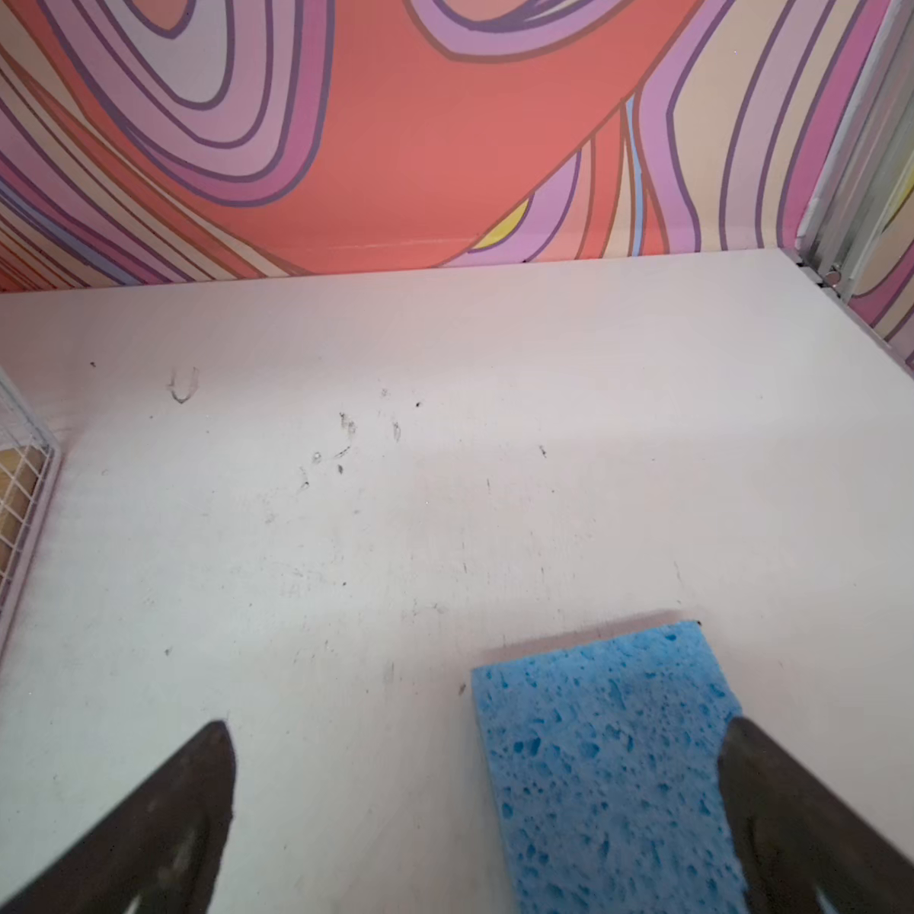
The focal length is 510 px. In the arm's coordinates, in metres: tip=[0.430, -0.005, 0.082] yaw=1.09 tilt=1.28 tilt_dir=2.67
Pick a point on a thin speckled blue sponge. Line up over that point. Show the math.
Thin speckled blue sponge: pixel (602, 721)
Spot straight below the gripper: (474, 845)
Offset right in the image ≈ 0.038 m
Offset up in the image ≈ 0.024 m
Image right, in the arm's axes = (cos(yaw), sin(yaw)) = (cos(1.09), sin(1.09)) = (0.462, 0.887)
Image up, in the arm's axes = (-sin(yaw), cos(yaw)) = (-0.887, 0.462)
Move = offset right * image right + offset up * image up = 0.038 * (0.462, 0.887) + 0.024 * (-0.887, 0.462) = (-0.004, 0.045) m
New position = tip + move = (0.430, -0.005) + (-0.004, 0.045) = (0.426, 0.040) m
Length of the move = sqrt((-0.004)^2 + 0.045^2) = 0.045 m
Lined up already (within 0.02 m)? 0.045 >= 0.02, so no
